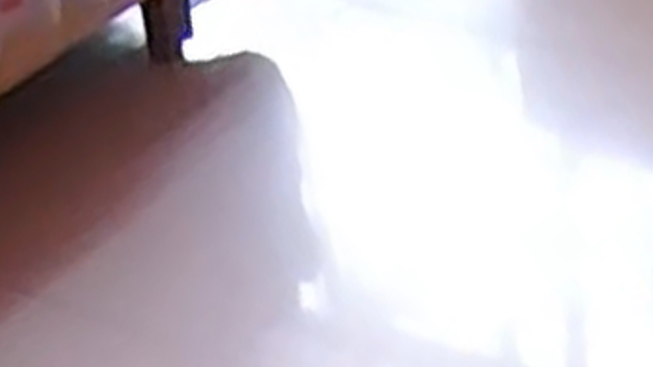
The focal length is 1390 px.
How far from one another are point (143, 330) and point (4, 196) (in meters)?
0.179

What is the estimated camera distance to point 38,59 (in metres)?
1.385

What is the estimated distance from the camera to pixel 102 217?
134.4 centimetres

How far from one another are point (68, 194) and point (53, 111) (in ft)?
0.315

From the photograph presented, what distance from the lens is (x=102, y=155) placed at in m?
1.388

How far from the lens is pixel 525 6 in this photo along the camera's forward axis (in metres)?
2.458

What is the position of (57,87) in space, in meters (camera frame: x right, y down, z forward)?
(-0.271, -0.096, 1.443)

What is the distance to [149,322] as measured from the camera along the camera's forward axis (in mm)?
1276

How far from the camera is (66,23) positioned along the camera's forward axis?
140.4 centimetres

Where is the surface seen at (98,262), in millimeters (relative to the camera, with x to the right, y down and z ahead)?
(-211, 74, 1317)

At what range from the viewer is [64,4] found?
1.377 meters

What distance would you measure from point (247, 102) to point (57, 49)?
21.3 cm

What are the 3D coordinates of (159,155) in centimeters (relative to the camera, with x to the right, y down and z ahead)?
(-16.8, -2.8, 143.0)

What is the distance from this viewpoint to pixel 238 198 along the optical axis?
1388 mm

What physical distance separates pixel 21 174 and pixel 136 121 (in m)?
0.160

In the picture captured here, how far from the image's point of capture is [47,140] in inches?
53.61
